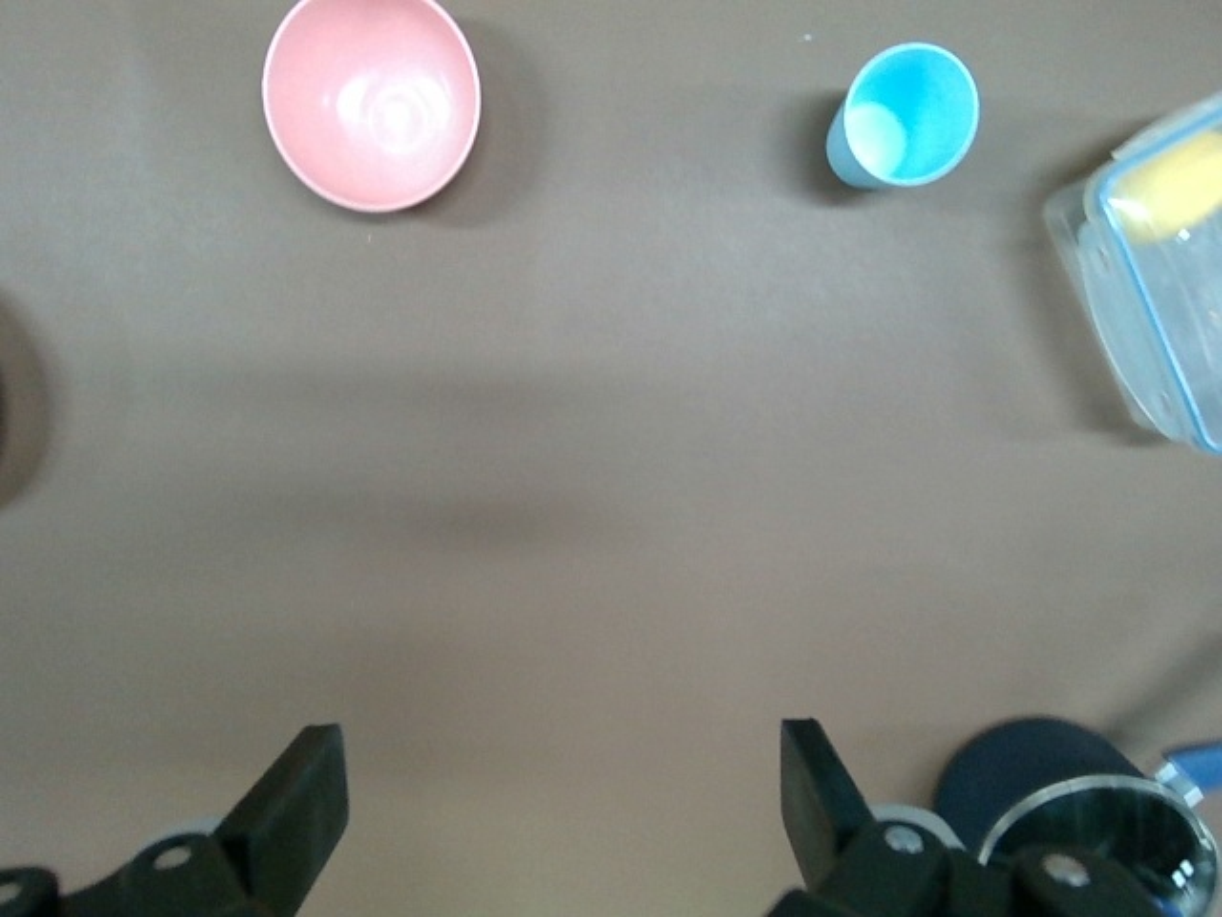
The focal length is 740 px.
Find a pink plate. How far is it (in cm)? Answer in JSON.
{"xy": [371, 81], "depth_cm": 49.0}
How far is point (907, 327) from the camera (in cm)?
52.1
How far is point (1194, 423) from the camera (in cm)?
45.7
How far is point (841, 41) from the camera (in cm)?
48.5
